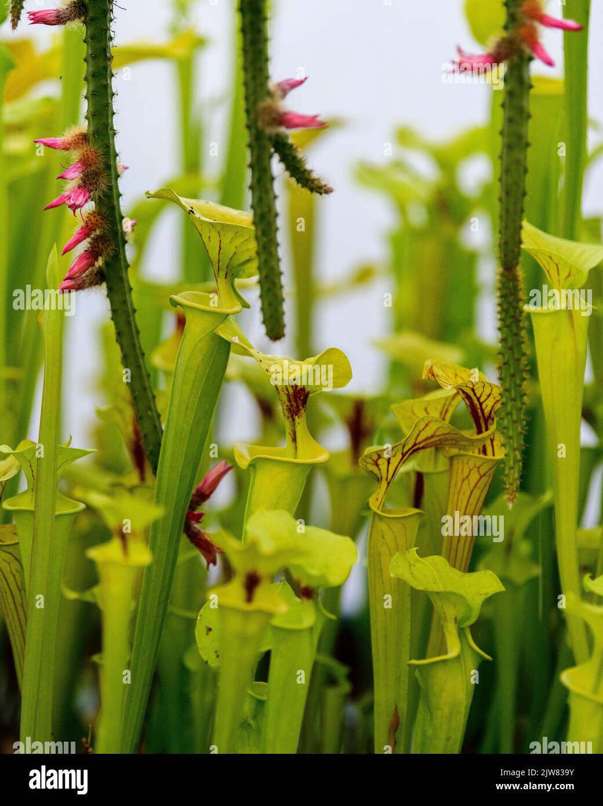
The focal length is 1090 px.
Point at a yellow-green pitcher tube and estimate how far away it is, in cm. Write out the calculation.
Position in the image: (177, 485)
Endpoints: (128, 752), (209, 294)
Apparent size = √((209 − 128)² + (752 − 294)²) = 465 px
Actual size ≈ 37.3 cm
Distance from the camera = focal length × actual size ÷ apparent size = 1090 × 37.3 ÷ 465 = 87.4 cm
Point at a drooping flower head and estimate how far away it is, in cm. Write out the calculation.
Position in the image: (198, 516)
Endpoints: (207, 566), (218, 462)
Apparent size = √((218 − 207)² + (566 − 462)²) = 105 px
Actual size ≈ 9.1 cm
Distance from the camera = focal length × actual size ÷ apparent size = 1090 × 9.1 ÷ 105 = 94.5 cm
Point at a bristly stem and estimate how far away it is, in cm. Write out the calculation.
Position in the image: (298, 166)
Endpoints: (272, 134), (323, 194)
Apparent size = √((323 − 272)² + (194 − 134)²) = 79 px
Actual size ≈ 5.7 cm
Distance from the camera = focal length × actual size ÷ apparent size = 1090 × 5.7 ÷ 79 = 78.6 cm
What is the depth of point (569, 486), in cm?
91.2
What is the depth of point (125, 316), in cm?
88.2
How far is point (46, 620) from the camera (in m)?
0.894
